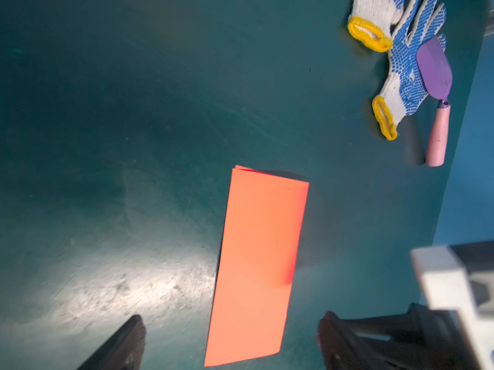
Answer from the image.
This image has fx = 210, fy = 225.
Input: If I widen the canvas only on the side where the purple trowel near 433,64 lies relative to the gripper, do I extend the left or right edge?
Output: right
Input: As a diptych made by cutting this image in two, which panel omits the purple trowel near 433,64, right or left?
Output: left
